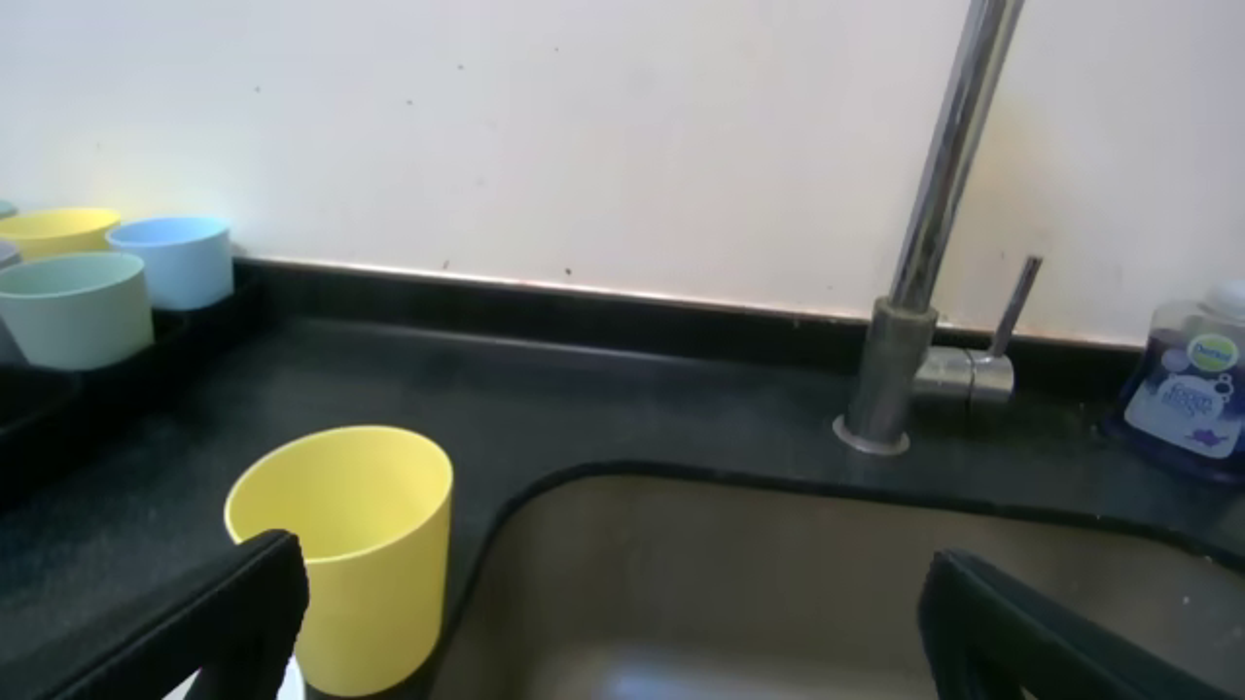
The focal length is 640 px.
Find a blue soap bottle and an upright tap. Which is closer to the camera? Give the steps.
Blue soap bottle: pixel (1187, 391), depth ≈ 40.9 cm
Upright tap: pixel (934, 255), depth ≈ 36.1 cm
Compare the depths: 36.1 < 40.9
Answer: upright tap
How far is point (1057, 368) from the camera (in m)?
0.483
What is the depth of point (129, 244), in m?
0.437
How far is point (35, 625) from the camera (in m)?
0.262
